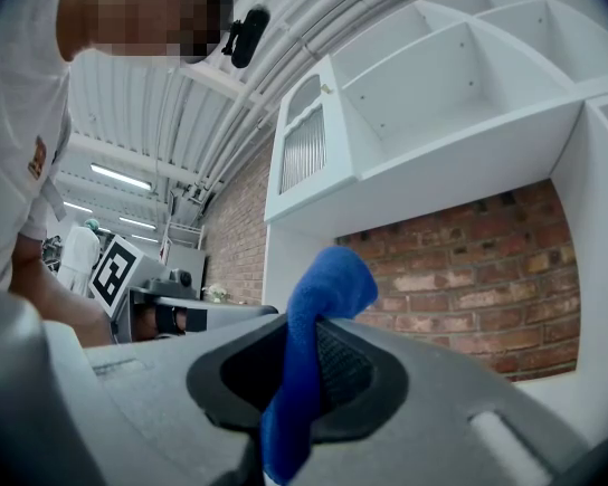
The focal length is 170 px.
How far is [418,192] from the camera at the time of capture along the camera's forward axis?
0.983 ft

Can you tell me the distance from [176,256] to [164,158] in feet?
5.485

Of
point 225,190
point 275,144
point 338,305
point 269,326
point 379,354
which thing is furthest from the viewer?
point 225,190

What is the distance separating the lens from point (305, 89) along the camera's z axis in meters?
0.515

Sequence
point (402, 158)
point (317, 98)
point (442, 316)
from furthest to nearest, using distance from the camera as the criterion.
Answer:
point (317, 98) → point (442, 316) → point (402, 158)

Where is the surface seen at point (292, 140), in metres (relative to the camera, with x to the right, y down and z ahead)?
(-0.038, -0.332, 0.488)

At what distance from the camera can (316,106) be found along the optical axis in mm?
406

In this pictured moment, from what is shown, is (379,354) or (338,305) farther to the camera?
(338,305)

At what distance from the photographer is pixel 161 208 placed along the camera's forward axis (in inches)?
133.13

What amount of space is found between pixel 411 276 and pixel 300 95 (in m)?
0.774

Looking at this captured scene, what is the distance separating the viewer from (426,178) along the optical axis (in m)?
0.253

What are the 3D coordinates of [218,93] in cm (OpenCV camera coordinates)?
(-93.1, -159.7, 130.3)

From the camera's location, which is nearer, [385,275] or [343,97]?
[343,97]

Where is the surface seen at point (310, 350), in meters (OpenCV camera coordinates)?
(0.004, 0.065, 0.095)

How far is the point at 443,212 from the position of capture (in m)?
0.407

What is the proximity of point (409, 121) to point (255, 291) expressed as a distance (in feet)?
3.917

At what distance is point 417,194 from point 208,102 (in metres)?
2.263

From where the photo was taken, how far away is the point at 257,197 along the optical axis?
1.392 m

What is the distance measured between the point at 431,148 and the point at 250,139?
187.1 centimetres

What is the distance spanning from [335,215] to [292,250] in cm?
18.0

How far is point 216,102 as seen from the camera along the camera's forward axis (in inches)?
55.27

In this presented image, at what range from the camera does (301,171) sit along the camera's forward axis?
40.3 centimetres
